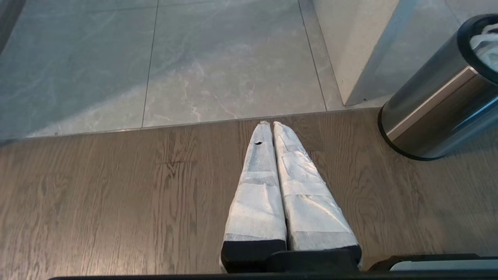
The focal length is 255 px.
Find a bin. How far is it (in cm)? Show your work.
Location: (439, 113)
Endpoints: (425, 62), (489, 124)
Apparent size = √((489 - 425)² + (124 - 62)²) = 89 px
Real size ≈ 19.7 cm
Distance from the camera = focal length × real size / apparent size = 255 × 19.7 / 89 = 56.4 cm
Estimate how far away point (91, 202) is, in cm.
72.2
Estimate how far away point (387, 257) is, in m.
0.636
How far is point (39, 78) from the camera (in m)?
0.927
